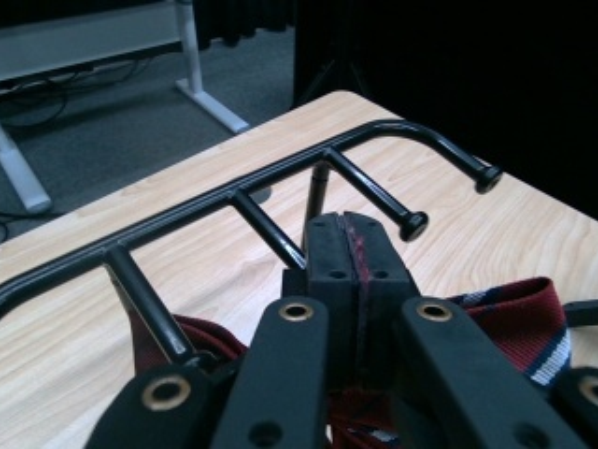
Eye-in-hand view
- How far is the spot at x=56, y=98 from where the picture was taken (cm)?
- 165.1 centimeters.
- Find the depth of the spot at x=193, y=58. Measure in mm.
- 1575 millimeters.
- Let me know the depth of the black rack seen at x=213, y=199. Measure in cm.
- 14.0 centimeters.
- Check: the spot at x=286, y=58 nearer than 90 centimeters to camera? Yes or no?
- No.
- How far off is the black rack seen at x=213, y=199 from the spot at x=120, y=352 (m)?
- 0.212 meters.
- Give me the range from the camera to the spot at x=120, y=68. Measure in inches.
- 72.9 inches.
